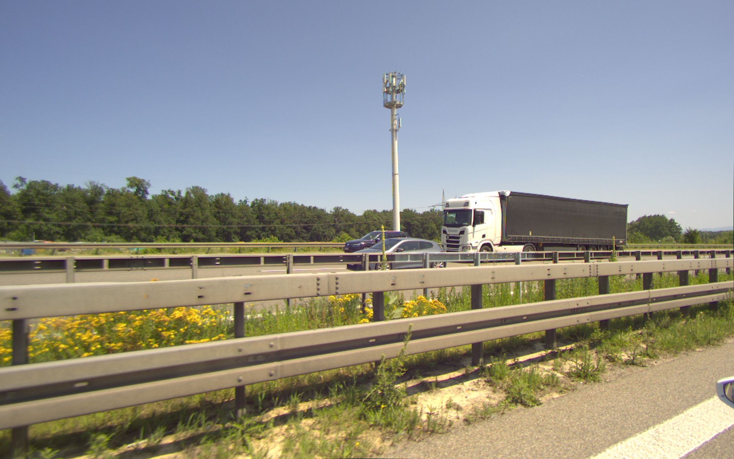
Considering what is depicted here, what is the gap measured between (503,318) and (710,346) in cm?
358

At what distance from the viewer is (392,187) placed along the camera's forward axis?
257 feet

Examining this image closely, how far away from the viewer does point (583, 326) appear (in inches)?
225

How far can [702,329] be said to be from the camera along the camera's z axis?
17.9ft

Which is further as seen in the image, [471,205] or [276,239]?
[276,239]

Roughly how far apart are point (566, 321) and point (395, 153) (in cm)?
7589

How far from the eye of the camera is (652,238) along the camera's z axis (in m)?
61.9

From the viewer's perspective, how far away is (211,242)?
2481 cm

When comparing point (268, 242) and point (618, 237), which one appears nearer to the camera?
point (268, 242)

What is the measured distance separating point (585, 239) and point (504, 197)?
8.73m

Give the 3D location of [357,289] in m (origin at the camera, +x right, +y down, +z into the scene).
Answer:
(-0.11, 0.48, 3.32)

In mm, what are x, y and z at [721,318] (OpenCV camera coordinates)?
(5816, 1364, 6222)

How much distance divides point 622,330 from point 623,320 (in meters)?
1.18

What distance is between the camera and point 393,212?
78.0 metres

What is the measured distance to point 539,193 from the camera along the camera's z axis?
78.0 feet

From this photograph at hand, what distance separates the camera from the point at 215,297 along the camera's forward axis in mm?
2730

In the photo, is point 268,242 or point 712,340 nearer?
point 712,340

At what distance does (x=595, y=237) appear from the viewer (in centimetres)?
2710

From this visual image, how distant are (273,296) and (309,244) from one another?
98.4 ft

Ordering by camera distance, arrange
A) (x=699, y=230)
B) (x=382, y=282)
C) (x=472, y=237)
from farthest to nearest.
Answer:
(x=699, y=230) → (x=472, y=237) → (x=382, y=282)

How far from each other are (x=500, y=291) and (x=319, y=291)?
195 inches

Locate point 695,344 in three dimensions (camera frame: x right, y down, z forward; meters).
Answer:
(4.57, 1.50, 5.28)

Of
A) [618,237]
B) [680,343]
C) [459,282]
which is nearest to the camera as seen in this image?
[459,282]
